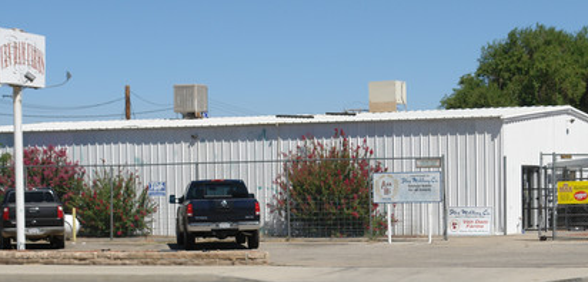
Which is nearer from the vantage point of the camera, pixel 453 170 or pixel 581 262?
pixel 581 262

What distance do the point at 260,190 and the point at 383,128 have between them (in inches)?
180

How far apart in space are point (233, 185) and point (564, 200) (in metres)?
8.73

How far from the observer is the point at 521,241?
28011mm

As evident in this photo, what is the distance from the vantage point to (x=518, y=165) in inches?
1284

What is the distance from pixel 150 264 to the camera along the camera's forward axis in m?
22.1

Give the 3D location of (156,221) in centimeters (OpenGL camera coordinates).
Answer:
(-461, -270, -3535)

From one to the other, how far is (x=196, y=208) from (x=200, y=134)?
959 cm

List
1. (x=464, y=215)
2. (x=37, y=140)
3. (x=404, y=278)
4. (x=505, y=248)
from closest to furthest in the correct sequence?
1. (x=404, y=278)
2. (x=505, y=248)
3. (x=464, y=215)
4. (x=37, y=140)

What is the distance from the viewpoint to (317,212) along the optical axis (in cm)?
3180

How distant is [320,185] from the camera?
105ft

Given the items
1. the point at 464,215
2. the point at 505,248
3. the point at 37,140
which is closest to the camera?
the point at 505,248

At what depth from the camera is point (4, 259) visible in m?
23.0

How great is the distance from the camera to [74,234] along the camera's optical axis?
32434mm

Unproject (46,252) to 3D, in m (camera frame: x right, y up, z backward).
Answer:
(-5.29, -2.39, -22.62)

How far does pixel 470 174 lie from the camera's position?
31.8m

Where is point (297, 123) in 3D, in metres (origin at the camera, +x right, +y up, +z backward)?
(0.12, 0.58, -34.11)

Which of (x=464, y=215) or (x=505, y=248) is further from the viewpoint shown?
(x=464, y=215)

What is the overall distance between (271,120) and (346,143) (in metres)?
3.54

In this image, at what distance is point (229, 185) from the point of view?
27948 millimetres

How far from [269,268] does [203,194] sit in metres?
7.04

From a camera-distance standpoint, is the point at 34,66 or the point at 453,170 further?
the point at 453,170

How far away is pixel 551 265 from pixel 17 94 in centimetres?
1423
